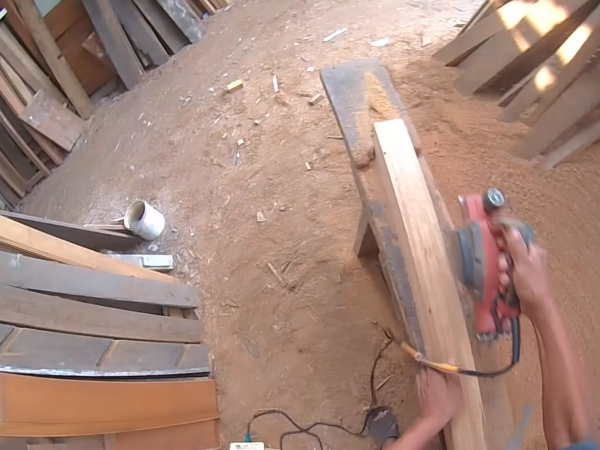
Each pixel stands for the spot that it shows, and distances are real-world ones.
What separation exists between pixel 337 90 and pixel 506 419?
97.1 centimetres

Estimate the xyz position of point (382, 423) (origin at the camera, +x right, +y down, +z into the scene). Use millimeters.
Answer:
(319, 813, 1122)

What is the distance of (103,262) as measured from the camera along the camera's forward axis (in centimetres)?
119.9

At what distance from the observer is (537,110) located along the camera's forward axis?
0.981 m

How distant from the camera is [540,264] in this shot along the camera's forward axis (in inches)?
14.46

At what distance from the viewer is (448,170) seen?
141.5 centimetres

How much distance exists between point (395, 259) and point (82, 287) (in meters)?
1.099

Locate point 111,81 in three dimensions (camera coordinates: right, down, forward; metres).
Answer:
(-1.813, -1.375, 2.471)

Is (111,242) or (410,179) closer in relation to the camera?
(410,179)

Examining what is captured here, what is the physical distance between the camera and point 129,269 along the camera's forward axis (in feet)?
4.324

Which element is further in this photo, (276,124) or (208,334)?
(276,124)

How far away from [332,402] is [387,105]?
115.6 cm

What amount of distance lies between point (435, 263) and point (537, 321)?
250mm

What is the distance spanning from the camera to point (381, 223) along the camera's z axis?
0.749m

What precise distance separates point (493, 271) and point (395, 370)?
0.914 metres

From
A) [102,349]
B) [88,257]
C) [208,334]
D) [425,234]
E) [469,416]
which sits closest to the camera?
[469,416]

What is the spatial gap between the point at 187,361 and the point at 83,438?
617 millimetres

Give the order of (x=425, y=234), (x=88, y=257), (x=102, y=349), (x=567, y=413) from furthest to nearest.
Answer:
(x=88, y=257) → (x=102, y=349) → (x=425, y=234) → (x=567, y=413)

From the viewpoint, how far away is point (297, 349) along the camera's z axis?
1.358m

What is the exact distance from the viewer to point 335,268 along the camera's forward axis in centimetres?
139.5

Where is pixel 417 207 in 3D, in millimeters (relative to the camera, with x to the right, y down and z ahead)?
(237, -39, 628)

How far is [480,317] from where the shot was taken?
1.577 feet

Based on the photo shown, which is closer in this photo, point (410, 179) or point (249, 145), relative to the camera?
point (410, 179)
